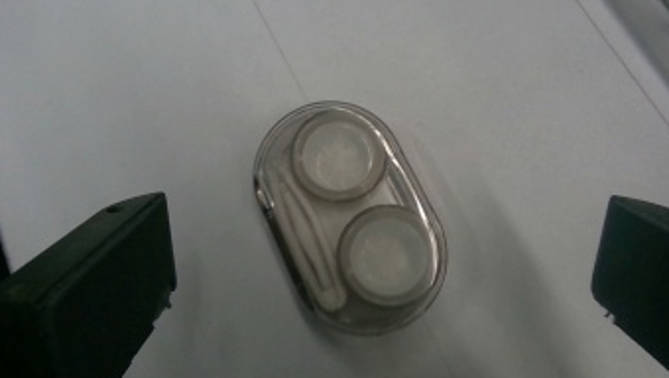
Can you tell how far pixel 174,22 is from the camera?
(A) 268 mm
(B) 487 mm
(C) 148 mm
C

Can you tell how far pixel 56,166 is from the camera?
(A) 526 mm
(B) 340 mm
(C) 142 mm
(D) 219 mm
C

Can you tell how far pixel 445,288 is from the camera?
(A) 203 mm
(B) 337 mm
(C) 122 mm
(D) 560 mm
C

